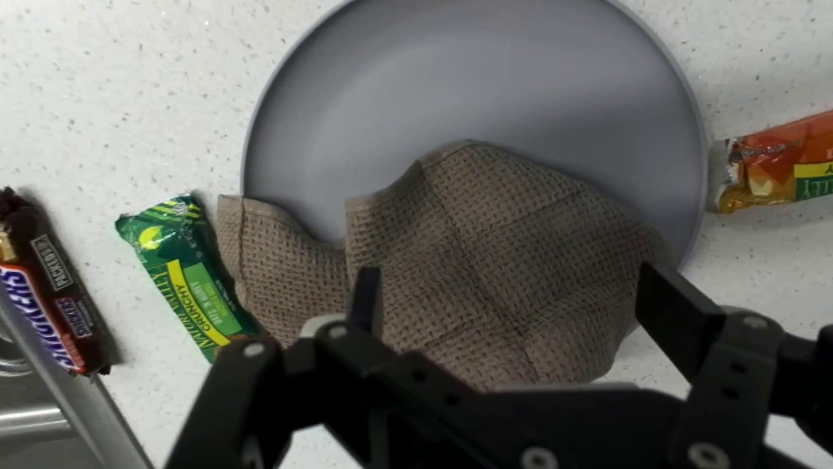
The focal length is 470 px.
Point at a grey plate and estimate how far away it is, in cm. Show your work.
Pixel: (542, 77)
Endpoints: (258, 106), (703, 135)
Span in the image = √((703 − 258)² + (135 − 106)²) = 446 px
Real span ≈ 23.8 cm
Depth = focal length × real span ÷ span in the image = 470 × 23.8 ÷ 446 = 25.1 cm
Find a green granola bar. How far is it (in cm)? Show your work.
Pixel: (169, 235)
Endpoints: (162, 294), (217, 255)
Span in the image = √((217 − 162)² + (294 − 255)²) = 67 px
Real span ≈ 4.1 cm
Depth = focal length × real span ÷ span in the image = 470 × 4.1 ÷ 67 = 28.8 cm
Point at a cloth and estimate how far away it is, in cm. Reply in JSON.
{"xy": [507, 251], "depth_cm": 24.2}
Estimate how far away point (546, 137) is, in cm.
27.0
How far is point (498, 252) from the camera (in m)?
0.243
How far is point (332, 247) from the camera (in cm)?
28.6
